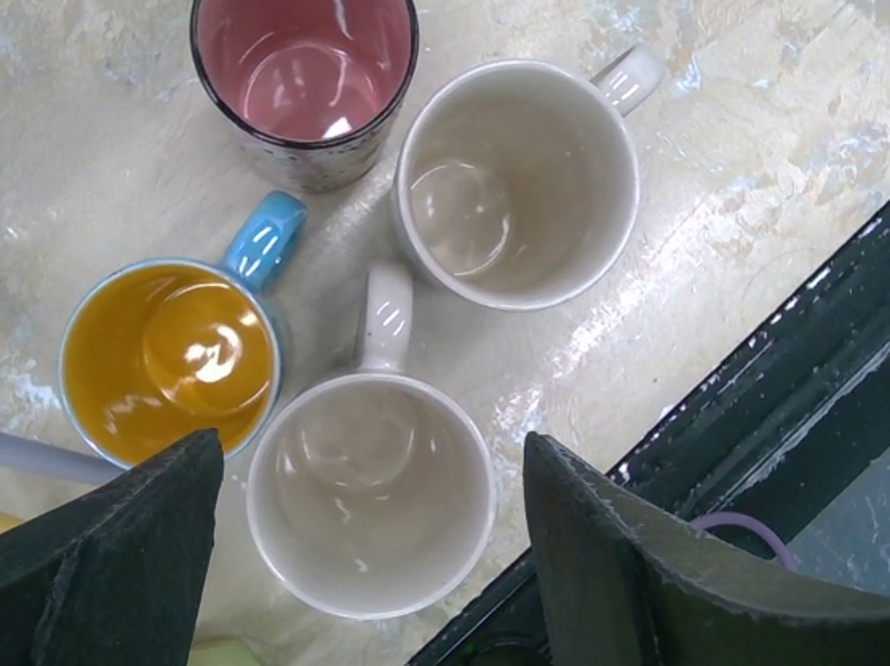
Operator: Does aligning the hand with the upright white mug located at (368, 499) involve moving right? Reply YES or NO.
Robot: NO
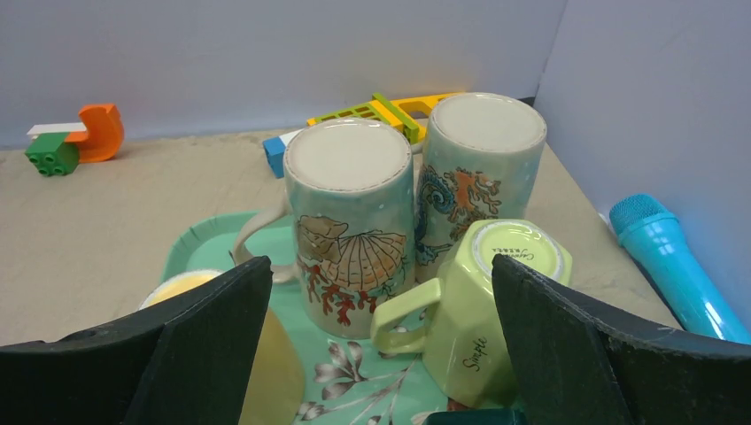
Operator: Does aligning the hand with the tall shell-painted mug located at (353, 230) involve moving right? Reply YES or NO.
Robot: NO
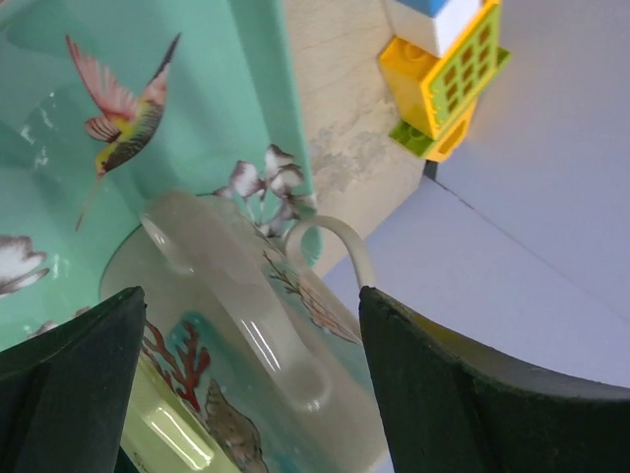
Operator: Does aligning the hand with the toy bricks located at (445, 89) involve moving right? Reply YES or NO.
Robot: YES
